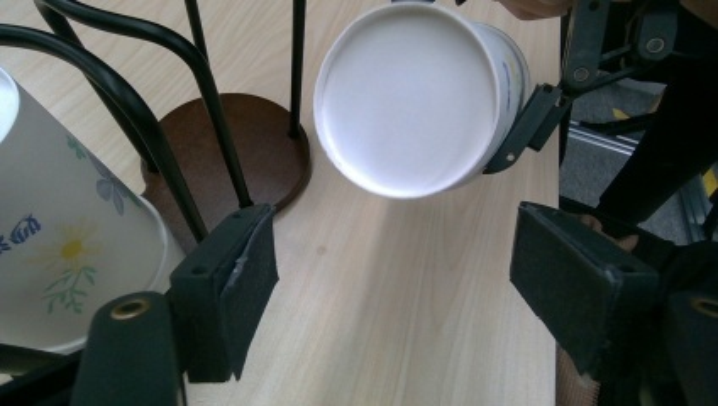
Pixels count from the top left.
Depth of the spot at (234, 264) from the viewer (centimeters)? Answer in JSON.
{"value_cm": 7.3}
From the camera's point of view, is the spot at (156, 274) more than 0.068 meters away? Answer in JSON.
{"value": true}
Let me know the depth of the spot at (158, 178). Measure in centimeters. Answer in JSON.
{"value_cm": 22.5}
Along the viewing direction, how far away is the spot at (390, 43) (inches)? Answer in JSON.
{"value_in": 4.0}
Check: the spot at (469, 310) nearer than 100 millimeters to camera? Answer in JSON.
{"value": false}
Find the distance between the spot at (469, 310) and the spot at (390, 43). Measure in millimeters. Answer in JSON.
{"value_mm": 170}
